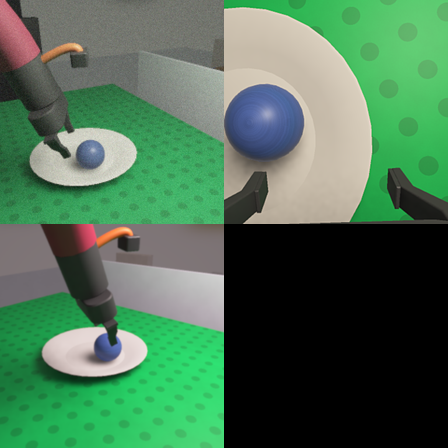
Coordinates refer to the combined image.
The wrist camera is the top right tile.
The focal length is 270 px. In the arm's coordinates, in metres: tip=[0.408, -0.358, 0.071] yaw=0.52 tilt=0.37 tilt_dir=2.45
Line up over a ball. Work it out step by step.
Ball: pixel (264, 122)
Spot straight below the gripper: (340, 158)
Offset right in the image ≈ -0.051 m
Offset up in the image ≈ 0.034 m
Image right, in the arm's axes = (cos(yaw), sin(yaw)) = (cos(0.52), sin(0.52)) = (0.868, 0.497)
Image up, in the arm's axes = (-sin(yaw), cos(yaw)) = (-0.497, 0.868)
Move = offset right · image right + offset up · image up = -0.051 · (0.868, 0.497) + 0.034 · (-0.497, 0.868) = (-0.061, 0.004) m
Target = tip + move = (0.408, -0.358) + (-0.061, 0.004) = (0.347, -0.354) m
Length of the move = √((-0.061)² + 0.004²) = 0.061 m
Lined up already (within 0.02 m)? 0.061 ≥ 0.02, so no
